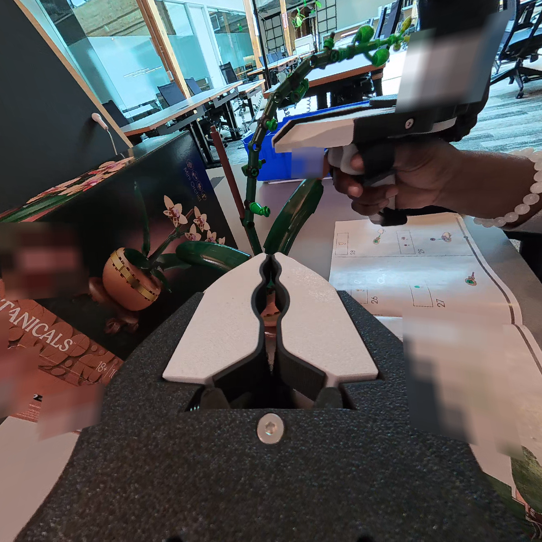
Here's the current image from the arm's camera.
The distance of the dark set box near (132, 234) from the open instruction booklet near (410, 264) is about 317 mm.
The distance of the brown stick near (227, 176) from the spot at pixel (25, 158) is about 229 mm.
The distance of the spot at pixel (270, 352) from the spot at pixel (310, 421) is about 205 mm.
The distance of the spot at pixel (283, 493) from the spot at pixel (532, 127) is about 3099 mm.
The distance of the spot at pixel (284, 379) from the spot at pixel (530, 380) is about 228 mm.
